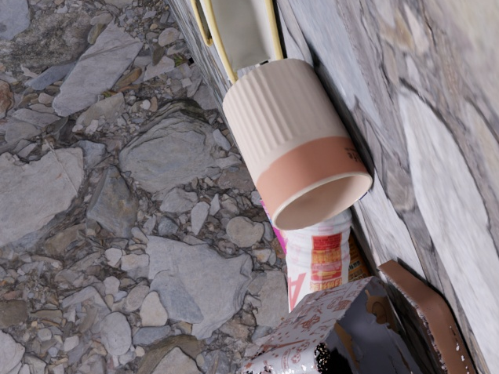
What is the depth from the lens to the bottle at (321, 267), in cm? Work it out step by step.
Opposite edges: (348, 210), (289, 312)
True size across the view ≈ 12.4 cm
Size in pixels = √((348 - 289)² + (312 - 210)²) = 118 px
Focal length ≈ 720 px
Distance from the camera = focal length × true size / size in pixels = 720 × 12.4 / 118 = 75.7 cm
